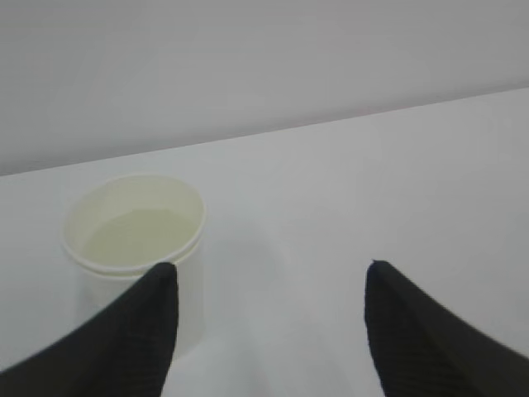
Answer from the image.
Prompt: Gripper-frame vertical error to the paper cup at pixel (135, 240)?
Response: 3.3 centimeters down

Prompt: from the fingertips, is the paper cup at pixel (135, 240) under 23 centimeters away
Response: yes

